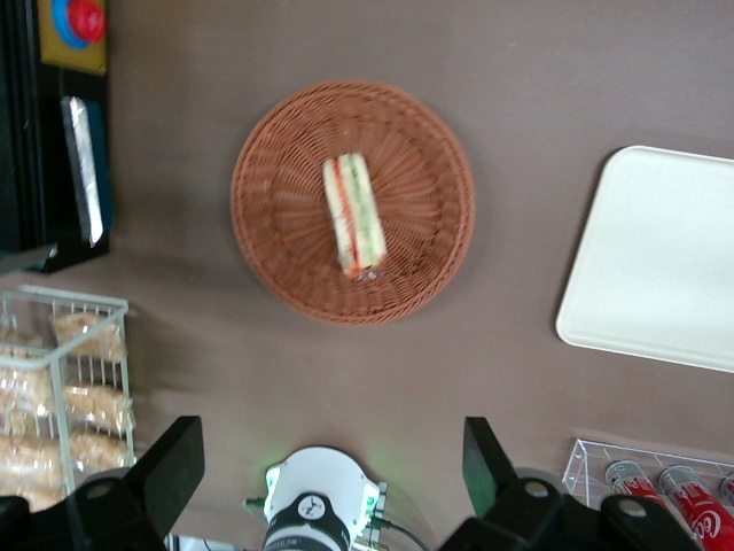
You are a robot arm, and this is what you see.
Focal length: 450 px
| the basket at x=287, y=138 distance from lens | 21.3in |
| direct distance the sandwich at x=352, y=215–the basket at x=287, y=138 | 5.4in |
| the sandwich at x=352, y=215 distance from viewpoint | 19.6in |
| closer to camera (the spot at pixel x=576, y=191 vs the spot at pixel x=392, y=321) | the spot at pixel x=576, y=191 |
